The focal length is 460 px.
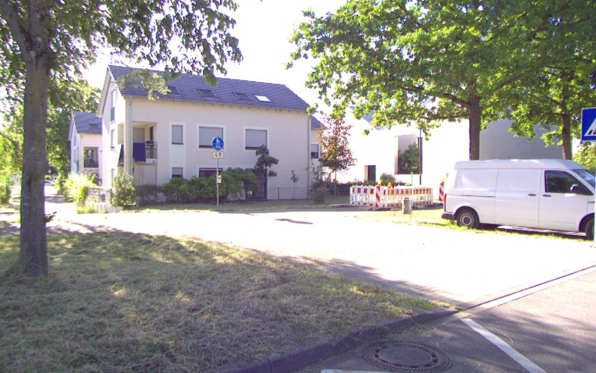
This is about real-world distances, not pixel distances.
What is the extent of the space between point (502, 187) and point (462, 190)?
1.23 m

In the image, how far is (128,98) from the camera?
2985cm

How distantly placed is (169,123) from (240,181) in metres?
6.33

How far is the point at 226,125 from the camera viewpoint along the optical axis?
3363 centimetres

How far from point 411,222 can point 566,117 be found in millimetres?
18077

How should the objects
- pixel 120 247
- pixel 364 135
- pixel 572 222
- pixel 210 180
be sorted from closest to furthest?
pixel 120 247
pixel 572 222
pixel 210 180
pixel 364 135

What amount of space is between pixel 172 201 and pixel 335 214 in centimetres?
1410

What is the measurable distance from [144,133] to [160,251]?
26599 millimetres

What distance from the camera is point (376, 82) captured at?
16.7 meters

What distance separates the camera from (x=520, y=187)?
13.5 metres

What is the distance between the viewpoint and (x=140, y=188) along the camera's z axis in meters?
28.3

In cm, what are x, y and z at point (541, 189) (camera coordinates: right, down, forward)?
(656, 8, 1314)

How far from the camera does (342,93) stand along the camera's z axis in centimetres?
2152

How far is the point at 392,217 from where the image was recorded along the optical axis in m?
16.4

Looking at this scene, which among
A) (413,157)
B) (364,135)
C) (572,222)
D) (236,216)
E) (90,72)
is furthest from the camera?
(364,135)

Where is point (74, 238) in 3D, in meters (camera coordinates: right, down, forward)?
(-4.90, 1.10, 9.83)

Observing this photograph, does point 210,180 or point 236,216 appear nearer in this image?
point 236,216

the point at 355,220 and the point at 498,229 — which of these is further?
the point at 355,220

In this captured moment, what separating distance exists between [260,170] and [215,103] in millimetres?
5623

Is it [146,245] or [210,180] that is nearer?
[146,245]

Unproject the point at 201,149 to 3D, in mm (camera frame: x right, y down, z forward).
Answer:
(-6947, -2499, 32632)

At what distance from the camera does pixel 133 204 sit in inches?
1101

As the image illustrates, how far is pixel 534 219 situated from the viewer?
522 inches
